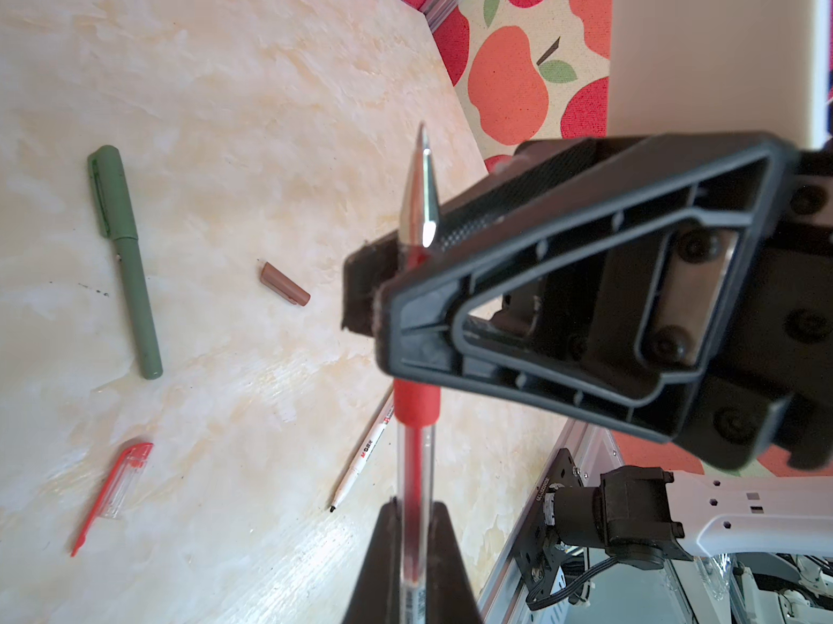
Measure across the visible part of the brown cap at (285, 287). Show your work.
Physical span ~ 4.1 cm
Edge pixels: (262, 270), (306, 303)
Span in pixels = sqrt((306 - 262)**2 + (303 - 270)**2) = 55 px
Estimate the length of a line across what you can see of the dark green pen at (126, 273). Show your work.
Physical span ~ 13.7 cm
Edge pixels: (102, 146), (147, 379)
Span in pixels = sqrt((147 - 102)**2 + (379 - 146)**2) = 237 px
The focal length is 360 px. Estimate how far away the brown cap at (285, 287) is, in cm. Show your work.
Distance from the camera = focal length * physical span / span in pixels = 360 * 4.1 / 55 = 26.8 cm
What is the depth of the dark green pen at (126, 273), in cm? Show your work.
Distance from the camera = focal length * physical span / span in pixels = 360 * 13.7 / 237 = 20.8 cm
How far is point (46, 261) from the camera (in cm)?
19.6
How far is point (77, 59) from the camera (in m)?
0.235
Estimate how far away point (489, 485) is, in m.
0.407
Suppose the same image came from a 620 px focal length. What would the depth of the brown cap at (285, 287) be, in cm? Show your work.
Distance from the camera = focal length * physical span / span in pixels = 620 * 4.1 / 55 = 46.2 cm
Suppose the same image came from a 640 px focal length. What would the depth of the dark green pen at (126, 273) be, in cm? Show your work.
Distance from the camera = focal length * physical span / span in pixels = 640 * 13.7 / 237 = 37.0 cm
